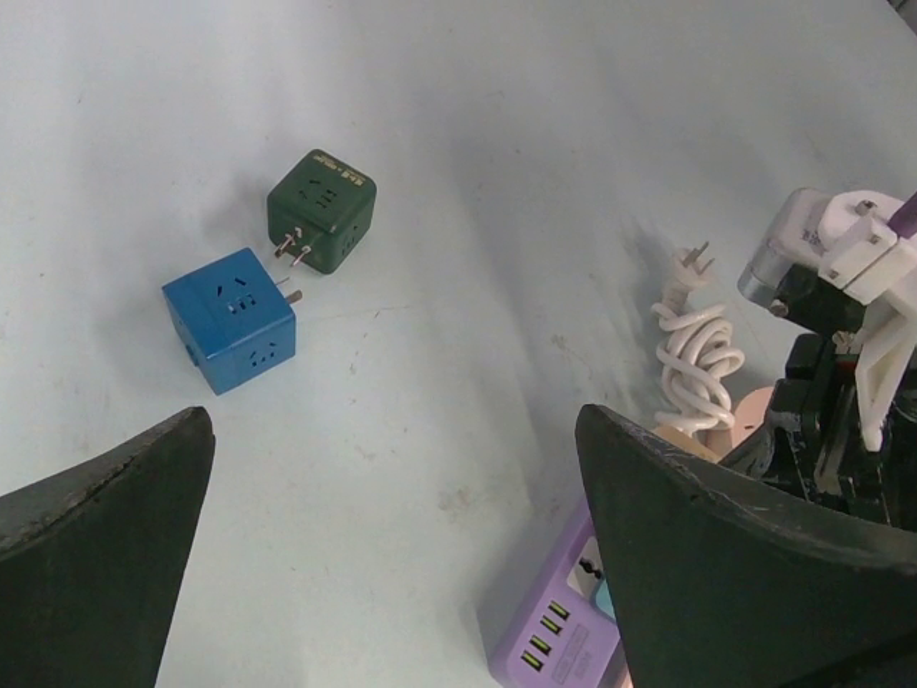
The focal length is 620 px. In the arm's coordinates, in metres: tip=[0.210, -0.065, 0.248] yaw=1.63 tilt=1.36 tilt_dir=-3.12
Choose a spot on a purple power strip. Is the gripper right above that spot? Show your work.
Purple power strip: at (553, 651)
Going straight down, the gripper lands at: (337, 563)
Offset right in the image ≈ 0.118 m
Offset up in the image ≈ -0.049 m
Image right, in the arm's axes = (cos(yaw), sin(yaw)) = (cos(1.63), sin(1.63)) = (-0.059, 0.998)
Image up, in the arm's axes = (-sin(yaw), cos(yaw)) = (-0.998, -0.059)
Move = offset right · image right + offset up · image up = 0.118 · (-0.059, 0.998) + (-0.049) · (-0.998, -0.059) = (0.042, 0.121) m
Goal = tip + move = (0.210, -0.065) + (0.042, 0.121) = (0.252, 0.056) m
Distance to move = √(0.042² + 0.121²) = 0.128 m
Lined up (within 0.02 m)? 0.128 ≥ 0.02, so no
